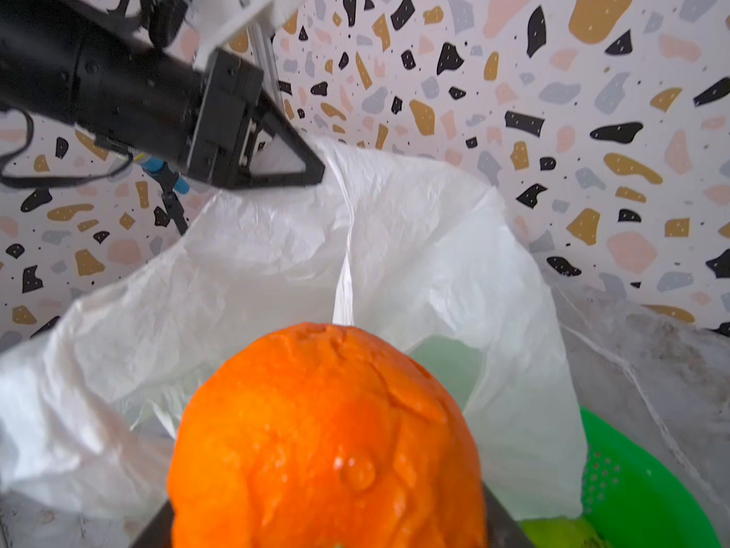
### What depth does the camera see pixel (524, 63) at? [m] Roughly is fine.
About 0.48 meters

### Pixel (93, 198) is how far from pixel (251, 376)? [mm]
About 695 millimeters

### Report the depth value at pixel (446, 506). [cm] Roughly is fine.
About 6 centimeters

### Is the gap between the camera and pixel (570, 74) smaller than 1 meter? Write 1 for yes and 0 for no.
1

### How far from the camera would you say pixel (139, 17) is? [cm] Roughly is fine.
About 17 centimeters

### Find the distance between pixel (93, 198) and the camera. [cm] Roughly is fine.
About 57 centimeters

